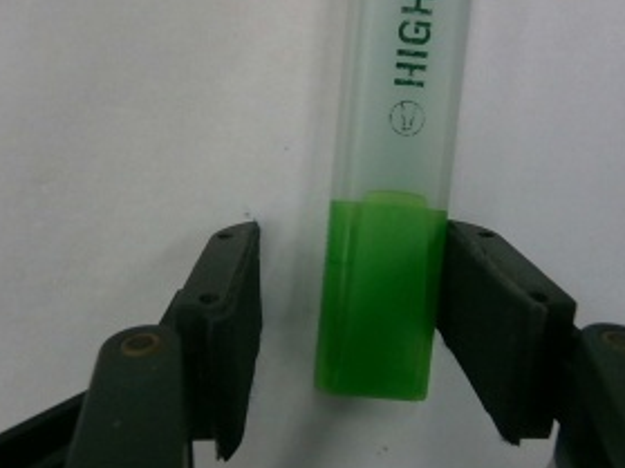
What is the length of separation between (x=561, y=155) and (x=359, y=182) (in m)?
0.050

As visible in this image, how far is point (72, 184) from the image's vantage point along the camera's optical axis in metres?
0.108

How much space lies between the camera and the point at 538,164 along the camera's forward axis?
0.365 feet

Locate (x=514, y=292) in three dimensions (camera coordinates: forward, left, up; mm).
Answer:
(70, -29, -8)

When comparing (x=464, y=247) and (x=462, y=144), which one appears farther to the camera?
(x=462, y=144)

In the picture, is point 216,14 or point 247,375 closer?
point 247,375

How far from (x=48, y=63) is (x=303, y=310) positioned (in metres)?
0.079

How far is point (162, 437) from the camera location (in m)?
0.049

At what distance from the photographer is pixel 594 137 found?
4.39 inches

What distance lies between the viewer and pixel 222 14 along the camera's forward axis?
0.353 feet

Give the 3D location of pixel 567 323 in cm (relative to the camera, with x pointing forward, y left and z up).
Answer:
(6.8, -3.6, -1.3)

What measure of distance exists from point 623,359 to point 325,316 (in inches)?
2.15

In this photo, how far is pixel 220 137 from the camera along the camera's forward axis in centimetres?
10.9

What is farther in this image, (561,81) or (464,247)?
(561,81)

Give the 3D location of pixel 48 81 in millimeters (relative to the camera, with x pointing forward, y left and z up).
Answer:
(107, 59, 34)

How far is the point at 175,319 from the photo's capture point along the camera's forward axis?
68 millimetres

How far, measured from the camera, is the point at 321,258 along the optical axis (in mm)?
110

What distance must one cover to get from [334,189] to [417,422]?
0.057 m

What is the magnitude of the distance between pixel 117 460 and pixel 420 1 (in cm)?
9.2

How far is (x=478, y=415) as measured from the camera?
0.113 meters
